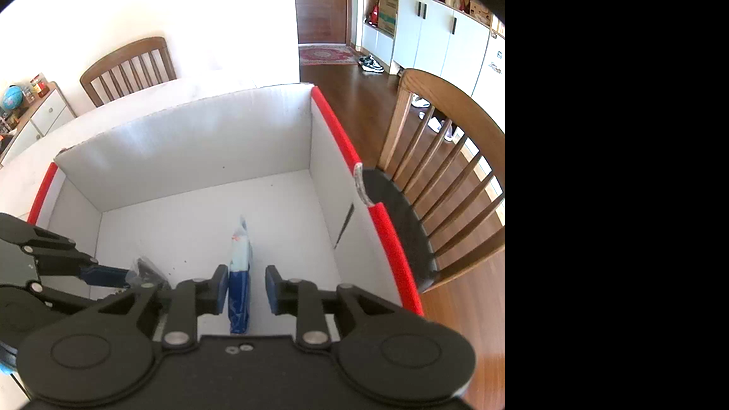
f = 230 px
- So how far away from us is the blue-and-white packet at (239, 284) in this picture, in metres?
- Seen from the camera, the blue-and-white packet at (239, 284) lies at a depth of 0.137 metres.
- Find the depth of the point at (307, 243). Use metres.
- The distance from the camera to the point at (307, 243) comes out to 0.214 metres.
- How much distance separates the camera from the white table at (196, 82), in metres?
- From where the picture was taken, the white table at (196, 82) is about 0.422 metres away.
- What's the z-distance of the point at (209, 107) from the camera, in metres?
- The distance between the lens and the point at (209, 107) is 0.181 metres.
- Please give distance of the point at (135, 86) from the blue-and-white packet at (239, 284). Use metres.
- The point at (135, 86) and the blue-and-white packet at (239, 284) are 1.207 metres apart.
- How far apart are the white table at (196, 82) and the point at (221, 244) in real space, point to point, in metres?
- The Euclidean distance from the white table at (196, 82) to the point at (221, 244) measures 0.370 metres.
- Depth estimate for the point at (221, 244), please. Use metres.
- The estimated depth of the point at (221, 244) from the camera is 0.227 metres.
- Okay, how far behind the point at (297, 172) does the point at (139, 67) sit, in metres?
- How much farther the point at (139, 67) is than the point at (297, 172) from the camera: 0.622 metres.
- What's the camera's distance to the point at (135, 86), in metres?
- The z-distance from the camera to the point at (135, 86) is 0.955 metres.
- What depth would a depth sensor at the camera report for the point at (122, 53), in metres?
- The point at (122, 53) appears at a camera distance of 0.768 metres.
